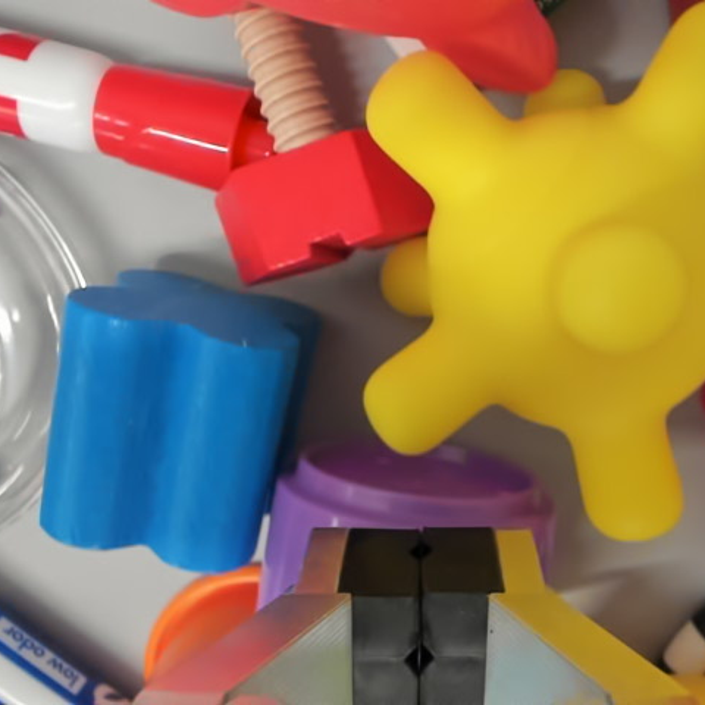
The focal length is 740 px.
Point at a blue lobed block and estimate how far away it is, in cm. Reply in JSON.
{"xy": [166, 419], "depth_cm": 11.9}
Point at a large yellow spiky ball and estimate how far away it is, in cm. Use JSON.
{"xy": [608, 281], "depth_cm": 8.4}
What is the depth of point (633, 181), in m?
0.093
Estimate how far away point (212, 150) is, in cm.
12.2
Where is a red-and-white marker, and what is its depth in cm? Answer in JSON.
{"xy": [102, 103], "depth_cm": 12.1}
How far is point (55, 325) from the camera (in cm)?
14.0
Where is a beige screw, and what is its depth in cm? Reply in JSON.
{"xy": [310, 190], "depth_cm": 11.3}
